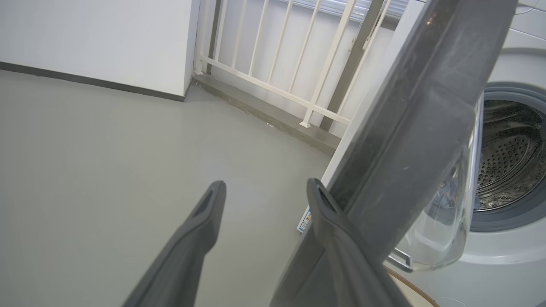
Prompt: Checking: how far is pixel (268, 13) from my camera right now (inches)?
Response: 48.5

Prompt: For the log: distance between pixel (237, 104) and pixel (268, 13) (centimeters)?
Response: 58.0

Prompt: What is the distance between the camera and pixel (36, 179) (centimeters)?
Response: 60.5

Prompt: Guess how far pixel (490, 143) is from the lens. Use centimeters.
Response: 61.7

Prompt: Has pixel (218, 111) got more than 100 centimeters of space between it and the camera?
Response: Yes.

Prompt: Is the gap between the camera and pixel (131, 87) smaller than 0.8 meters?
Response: No.

